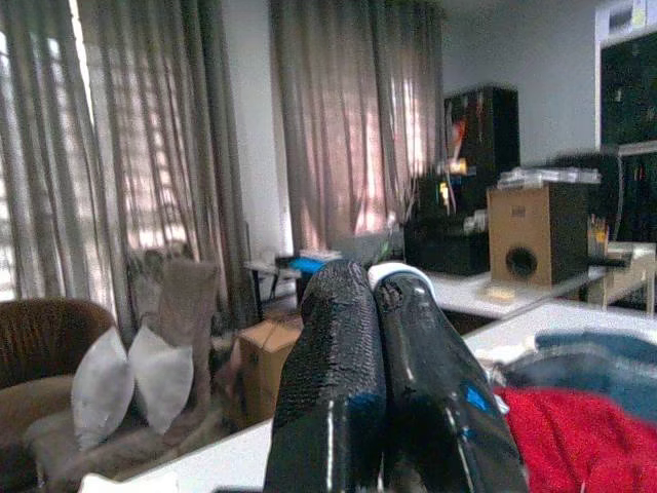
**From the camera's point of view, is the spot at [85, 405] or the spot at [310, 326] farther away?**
The spot at [85, 405].

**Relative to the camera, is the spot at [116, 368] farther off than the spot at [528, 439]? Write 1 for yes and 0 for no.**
1

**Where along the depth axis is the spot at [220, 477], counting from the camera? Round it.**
54 cm.

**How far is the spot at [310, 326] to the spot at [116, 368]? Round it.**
124 cm.

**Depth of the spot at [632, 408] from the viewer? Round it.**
54 cm.

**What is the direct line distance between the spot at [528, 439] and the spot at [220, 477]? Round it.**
39 cm.

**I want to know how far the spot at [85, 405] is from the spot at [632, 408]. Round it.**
117 cm.

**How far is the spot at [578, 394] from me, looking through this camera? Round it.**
57 cm.

